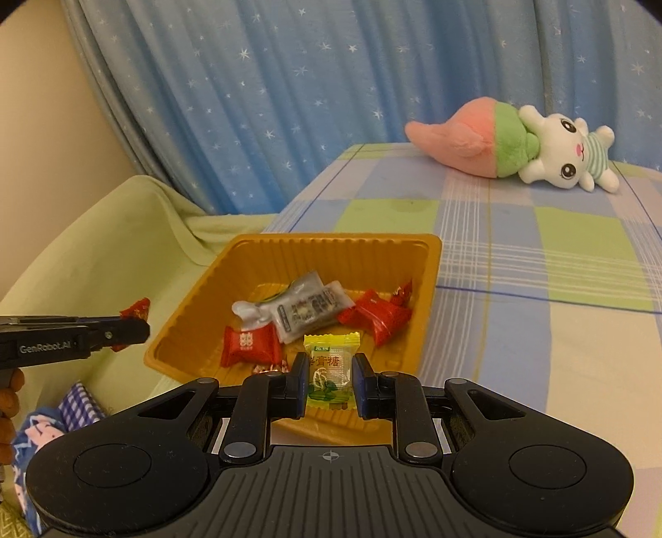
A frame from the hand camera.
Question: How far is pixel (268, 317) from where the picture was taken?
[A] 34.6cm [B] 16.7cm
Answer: A

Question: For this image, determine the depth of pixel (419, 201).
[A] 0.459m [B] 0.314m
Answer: A

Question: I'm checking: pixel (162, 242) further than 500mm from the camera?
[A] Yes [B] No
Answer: A

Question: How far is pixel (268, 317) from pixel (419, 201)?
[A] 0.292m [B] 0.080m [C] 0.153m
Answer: A

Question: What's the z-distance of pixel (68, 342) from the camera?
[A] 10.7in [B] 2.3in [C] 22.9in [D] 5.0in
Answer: D

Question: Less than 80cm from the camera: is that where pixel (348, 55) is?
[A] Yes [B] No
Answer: A

